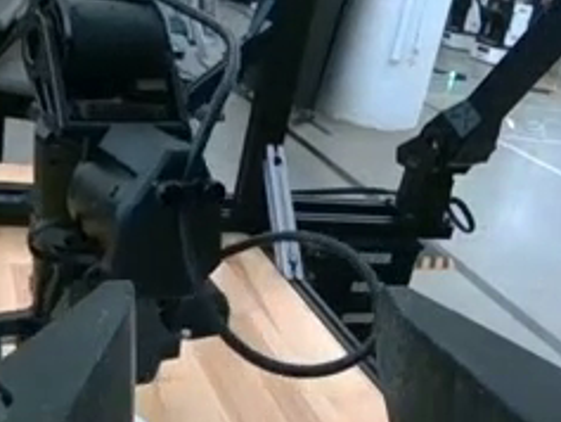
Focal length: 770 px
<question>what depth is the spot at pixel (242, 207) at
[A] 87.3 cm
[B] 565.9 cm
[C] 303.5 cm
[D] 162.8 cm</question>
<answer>[A] 87.3 cm</answer>
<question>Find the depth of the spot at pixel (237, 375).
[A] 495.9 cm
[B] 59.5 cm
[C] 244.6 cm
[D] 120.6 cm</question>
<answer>[B] 59.5 cm</answer>
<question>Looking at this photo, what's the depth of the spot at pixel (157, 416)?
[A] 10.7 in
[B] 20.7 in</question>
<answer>[B] 20.7 in</answer>
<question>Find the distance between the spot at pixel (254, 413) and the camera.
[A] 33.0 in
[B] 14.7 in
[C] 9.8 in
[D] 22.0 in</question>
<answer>[D] 22.0 in</answer>
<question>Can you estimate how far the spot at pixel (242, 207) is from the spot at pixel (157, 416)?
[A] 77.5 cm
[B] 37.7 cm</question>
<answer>[B] 37.7 cm</answer>
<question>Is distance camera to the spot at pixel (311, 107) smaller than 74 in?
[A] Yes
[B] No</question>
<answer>[B] No</answer>
